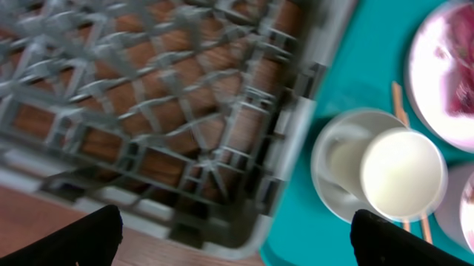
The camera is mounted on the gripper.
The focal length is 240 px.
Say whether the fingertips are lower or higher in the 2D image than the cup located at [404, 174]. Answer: lower
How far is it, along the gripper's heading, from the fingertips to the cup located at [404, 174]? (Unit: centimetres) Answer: 9.9
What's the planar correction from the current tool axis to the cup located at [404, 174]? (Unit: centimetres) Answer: 14.4 to the right; 4.9 down
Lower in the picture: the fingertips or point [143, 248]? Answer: point [143, 248]
